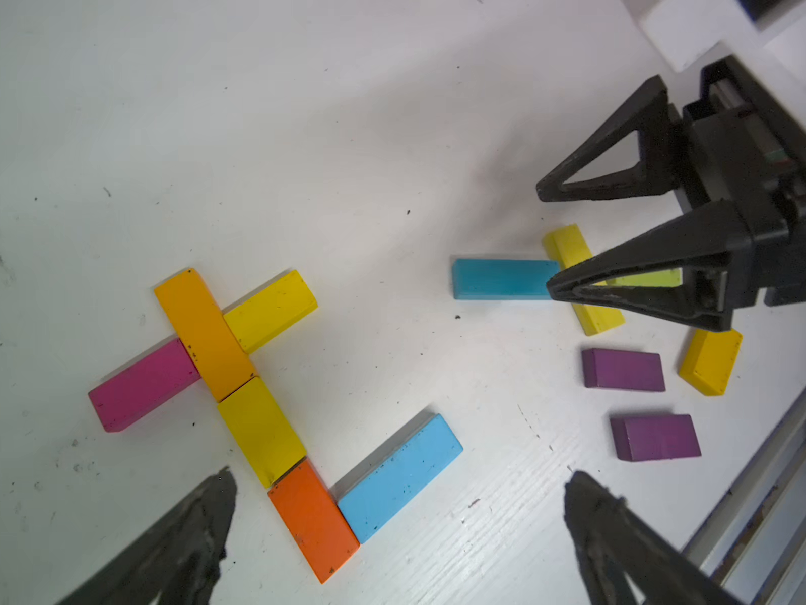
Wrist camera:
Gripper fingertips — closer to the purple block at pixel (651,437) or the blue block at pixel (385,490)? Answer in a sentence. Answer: Of the purple block at pixel (651,437) and the blue block at pixel (385,490), the one the claw is nearest to is the blue block.
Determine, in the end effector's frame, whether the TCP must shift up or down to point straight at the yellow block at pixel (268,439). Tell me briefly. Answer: It's down in the gripper's frame.
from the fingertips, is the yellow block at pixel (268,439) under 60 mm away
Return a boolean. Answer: False
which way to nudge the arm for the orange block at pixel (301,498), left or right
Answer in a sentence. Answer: The orange block at pixel (301,498) lies to the gripper's left.
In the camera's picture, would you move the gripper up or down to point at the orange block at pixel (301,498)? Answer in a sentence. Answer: In the gripper's camera frame, the direction toward the orange block at pixel (301,498) is down.
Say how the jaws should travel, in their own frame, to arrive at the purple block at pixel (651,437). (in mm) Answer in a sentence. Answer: Move the gripper 190 mm to the right, 115 mm down and 120 mm forward.
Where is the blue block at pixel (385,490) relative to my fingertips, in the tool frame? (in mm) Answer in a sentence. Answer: Shift 9 mm to the left, 118 mm down and 84 mm forward.
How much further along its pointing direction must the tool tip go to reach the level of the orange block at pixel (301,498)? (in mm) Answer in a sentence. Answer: Only counting the approach direction, the orange block at pixel (301,498) is forward of the fingertip plane by 77 mm.
